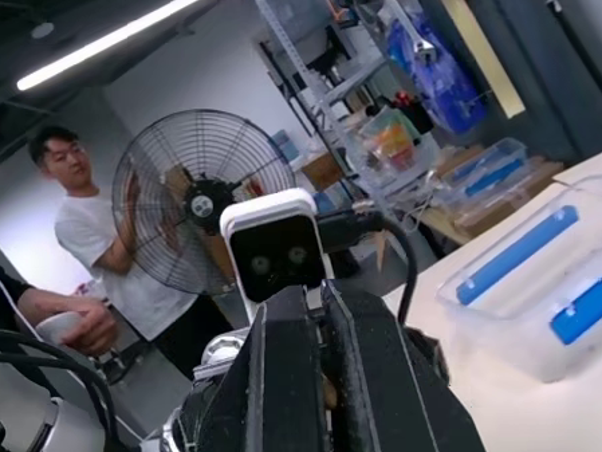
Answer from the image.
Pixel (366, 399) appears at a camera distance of 6.3 cm.
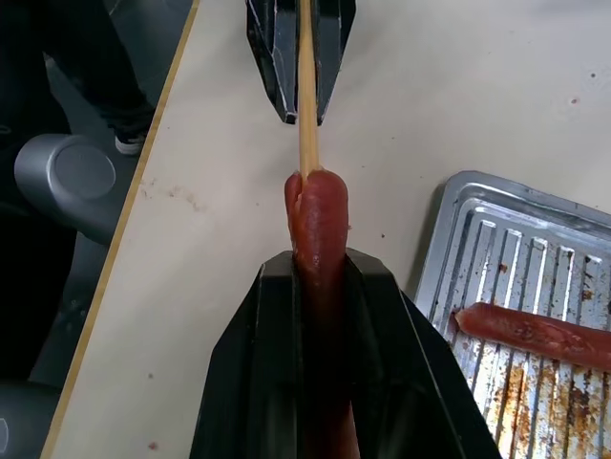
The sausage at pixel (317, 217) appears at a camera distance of 8.6 cm.
